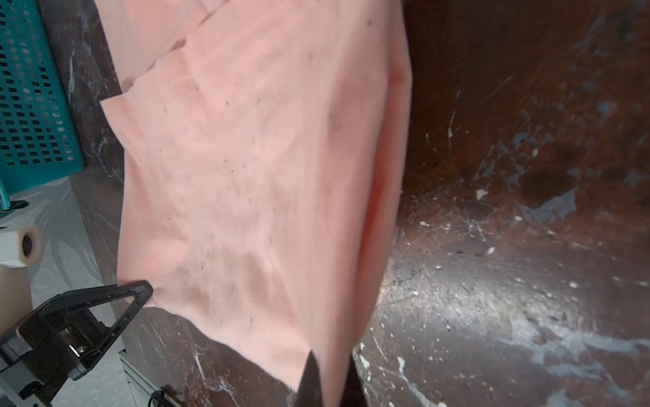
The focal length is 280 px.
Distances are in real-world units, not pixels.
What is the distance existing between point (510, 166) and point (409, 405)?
148mm

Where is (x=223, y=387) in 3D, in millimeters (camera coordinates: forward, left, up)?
(347, 125, -212)

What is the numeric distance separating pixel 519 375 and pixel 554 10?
0.143m

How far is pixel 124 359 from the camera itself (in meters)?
0.675

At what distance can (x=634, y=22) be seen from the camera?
85mm

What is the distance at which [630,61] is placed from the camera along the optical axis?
0.087 m

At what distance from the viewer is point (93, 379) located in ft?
2.200

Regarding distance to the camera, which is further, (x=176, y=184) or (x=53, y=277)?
(x=53, y=277)

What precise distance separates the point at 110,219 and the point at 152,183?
25.4 centimetres

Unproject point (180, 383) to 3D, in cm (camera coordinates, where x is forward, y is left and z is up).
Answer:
(45.0, 23.1, -26.9)

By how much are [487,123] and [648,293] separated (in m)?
0.078

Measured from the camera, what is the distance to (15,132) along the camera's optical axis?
0.399 metres

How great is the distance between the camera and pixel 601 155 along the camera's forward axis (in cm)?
9.6

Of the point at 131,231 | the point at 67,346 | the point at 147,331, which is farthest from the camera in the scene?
the point at 147,331

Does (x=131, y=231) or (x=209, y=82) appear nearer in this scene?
(x=209, y=82)

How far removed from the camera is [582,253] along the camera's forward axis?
10.6 cm

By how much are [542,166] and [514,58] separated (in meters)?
0.040

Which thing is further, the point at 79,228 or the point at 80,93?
the point at 79,228

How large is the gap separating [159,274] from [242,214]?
164 millimetres

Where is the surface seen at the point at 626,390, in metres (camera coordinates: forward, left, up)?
(0.107, -0.117, -0.068)

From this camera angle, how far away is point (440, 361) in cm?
15.4

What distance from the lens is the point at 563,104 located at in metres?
0.099

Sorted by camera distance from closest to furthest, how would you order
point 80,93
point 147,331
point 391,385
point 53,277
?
point 391,385 < point 80,93 < point 147,331 < point 53,277
